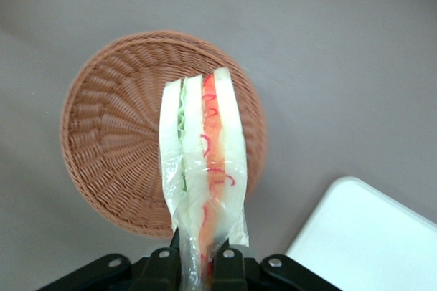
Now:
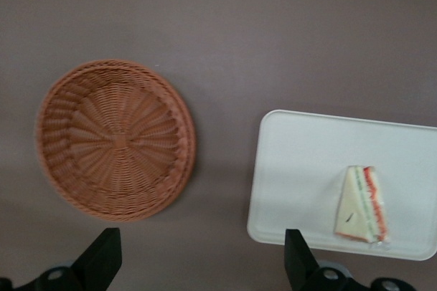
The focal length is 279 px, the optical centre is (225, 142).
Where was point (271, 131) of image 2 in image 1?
[338, 200]
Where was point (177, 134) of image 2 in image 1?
hidden
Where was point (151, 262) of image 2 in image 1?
hidden
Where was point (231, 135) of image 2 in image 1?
[292, 184]
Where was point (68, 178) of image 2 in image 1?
[85, 152]
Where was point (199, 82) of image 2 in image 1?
[286, 110]
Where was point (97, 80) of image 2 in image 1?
[171, 55]
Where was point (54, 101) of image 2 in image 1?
[111, 58]
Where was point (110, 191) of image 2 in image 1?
[127, 186]
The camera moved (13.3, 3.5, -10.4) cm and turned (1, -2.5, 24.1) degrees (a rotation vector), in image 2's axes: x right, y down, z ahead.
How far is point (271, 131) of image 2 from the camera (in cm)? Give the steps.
Same point in image 1: (338, 200)
Lens distortion: small
Without the rotation = (338, 200) rotated by (-1, 2.5, -24.1) degrees = (368, 151)
Parallax in x = 368 − 271 = 97 px
Pixels from centre = 368 − 225 = 143 px
Depth = (focal length × move right − pixels from centre × move ahead) / parallax = (279 × 13.3 − 143 × (-10.4)) / 97 = (3710.7 − (-1487.2)) / 97 = 5197.9 / 97 = 53.6 cm
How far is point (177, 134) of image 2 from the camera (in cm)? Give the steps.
Same point in image 1: hidden, so can't triangulate
Depth ≈ 52.8 cm
